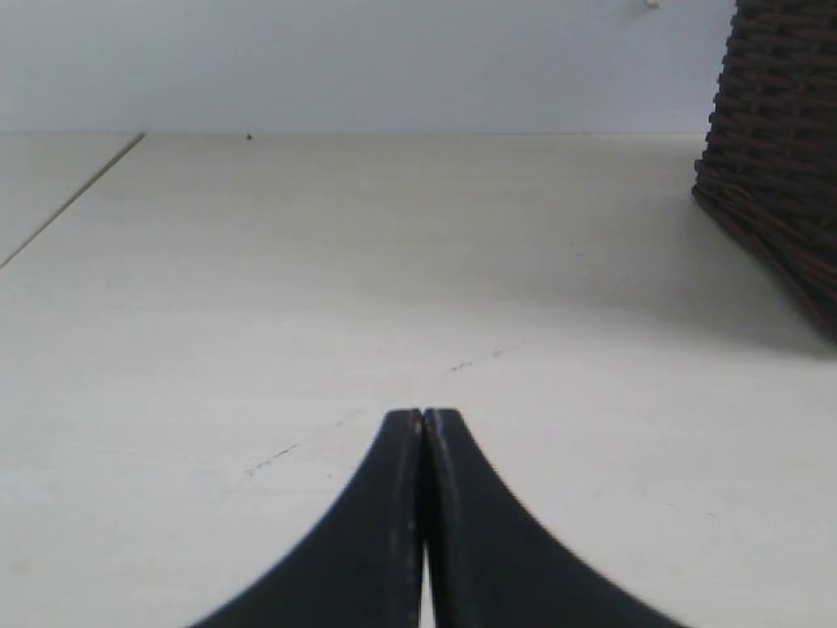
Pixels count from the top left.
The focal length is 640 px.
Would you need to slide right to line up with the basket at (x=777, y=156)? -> Yes
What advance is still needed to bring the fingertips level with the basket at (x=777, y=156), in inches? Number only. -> 12.9
